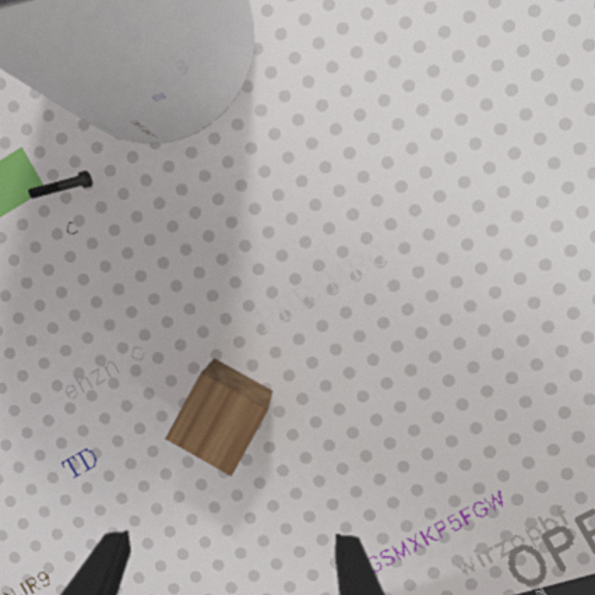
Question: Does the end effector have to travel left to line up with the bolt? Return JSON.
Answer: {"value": true}

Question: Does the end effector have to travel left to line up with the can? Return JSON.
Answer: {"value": true}

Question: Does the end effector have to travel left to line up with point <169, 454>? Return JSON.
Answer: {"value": true}

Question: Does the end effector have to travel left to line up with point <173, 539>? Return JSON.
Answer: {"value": true}

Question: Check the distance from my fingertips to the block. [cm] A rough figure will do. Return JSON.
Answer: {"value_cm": 6}

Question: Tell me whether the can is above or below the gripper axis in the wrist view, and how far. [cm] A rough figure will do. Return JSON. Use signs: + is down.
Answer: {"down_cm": -10}

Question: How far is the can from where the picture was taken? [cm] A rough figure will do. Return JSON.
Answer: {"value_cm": 10}

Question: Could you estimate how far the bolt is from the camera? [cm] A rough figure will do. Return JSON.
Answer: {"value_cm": 19}

